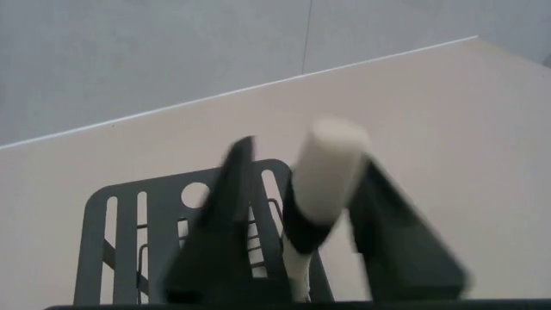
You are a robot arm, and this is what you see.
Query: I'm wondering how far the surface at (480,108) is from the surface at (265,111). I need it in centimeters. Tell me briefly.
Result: The distance from the surface at (265,111) to the surface at (480,108) is 45.9 centimetres.
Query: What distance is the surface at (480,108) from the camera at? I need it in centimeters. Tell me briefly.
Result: Relative to the camera, the surface at (480,108) sits at a depth of 58.6 centimetres.
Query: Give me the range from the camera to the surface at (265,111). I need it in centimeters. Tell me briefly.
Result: The camera sees the surface at (265,111) at a depth of 52.2 centimetres.
